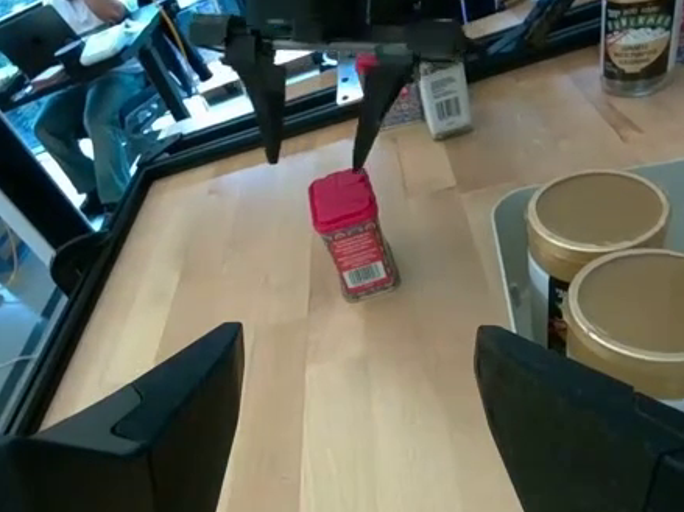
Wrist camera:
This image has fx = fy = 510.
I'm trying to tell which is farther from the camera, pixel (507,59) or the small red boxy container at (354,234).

Pixel (507,59).

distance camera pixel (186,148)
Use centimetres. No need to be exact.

About 70cm.

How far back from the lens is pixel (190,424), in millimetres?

About 72mm.

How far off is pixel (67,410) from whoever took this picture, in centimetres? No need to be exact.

About 41cm.

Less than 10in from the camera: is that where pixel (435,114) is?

No.

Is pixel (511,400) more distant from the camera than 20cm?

No.

